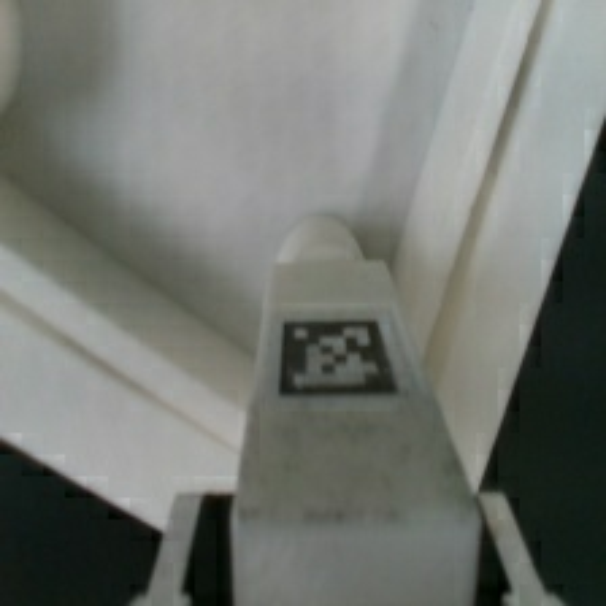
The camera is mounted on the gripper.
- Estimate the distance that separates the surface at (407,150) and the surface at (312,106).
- Approximately 3.2 cm
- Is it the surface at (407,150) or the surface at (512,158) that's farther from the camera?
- The surface at (407,150)
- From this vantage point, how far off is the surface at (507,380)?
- Approximately 12.2 cm
